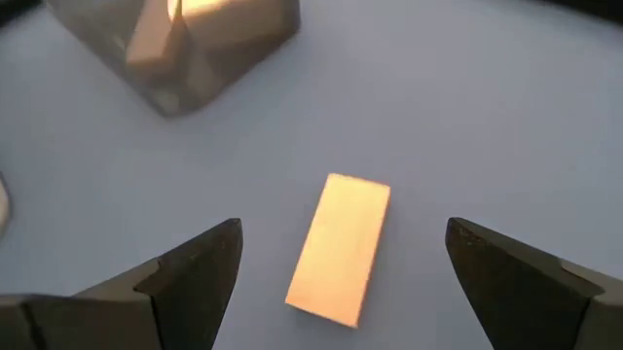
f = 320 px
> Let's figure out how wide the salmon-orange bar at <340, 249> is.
About 2.9 centimetres.
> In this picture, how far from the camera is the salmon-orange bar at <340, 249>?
About 13.0 centimetres.
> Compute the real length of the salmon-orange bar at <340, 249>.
About 6.1 centimetres.
